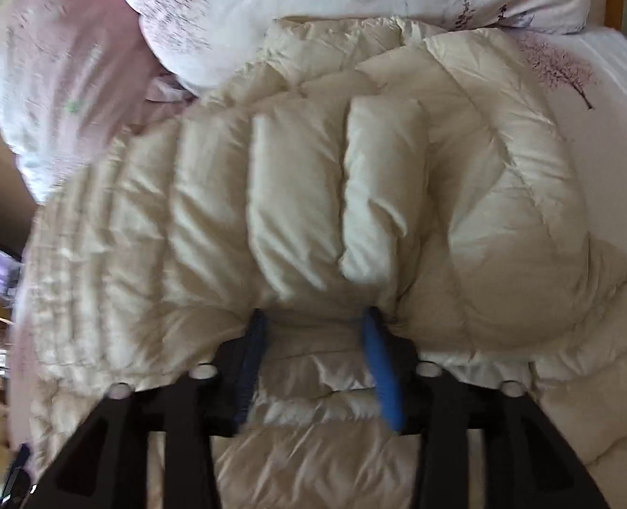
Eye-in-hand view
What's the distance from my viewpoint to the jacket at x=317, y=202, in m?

0.11 meters

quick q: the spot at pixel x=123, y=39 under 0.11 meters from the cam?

no

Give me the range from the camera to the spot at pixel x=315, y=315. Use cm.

12 centimeters

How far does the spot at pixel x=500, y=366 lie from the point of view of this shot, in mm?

92 millimeters

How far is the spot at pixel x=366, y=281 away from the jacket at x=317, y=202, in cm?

4 centimeters

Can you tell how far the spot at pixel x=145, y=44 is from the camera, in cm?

25 centimeters

